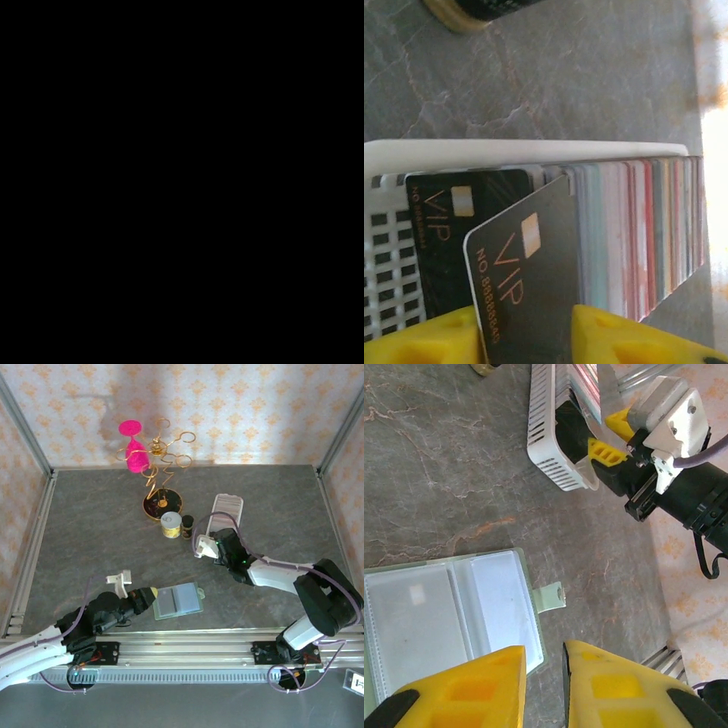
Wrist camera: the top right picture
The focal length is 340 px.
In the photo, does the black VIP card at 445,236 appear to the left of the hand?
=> Yes.
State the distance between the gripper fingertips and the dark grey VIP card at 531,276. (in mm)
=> 14 millimetres.
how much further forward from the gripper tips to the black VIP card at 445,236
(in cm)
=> 2.8 centimetres.
